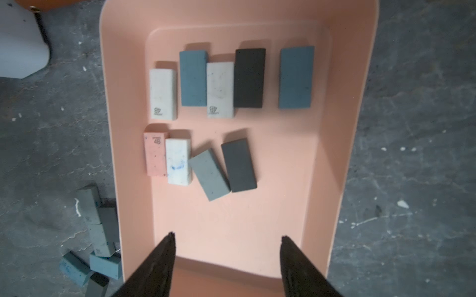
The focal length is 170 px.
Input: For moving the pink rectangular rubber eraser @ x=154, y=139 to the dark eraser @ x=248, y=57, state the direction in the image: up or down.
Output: Up.
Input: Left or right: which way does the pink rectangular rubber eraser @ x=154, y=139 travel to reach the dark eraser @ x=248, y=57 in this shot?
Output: Right.
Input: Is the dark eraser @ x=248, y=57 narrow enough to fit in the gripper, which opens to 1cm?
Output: No.
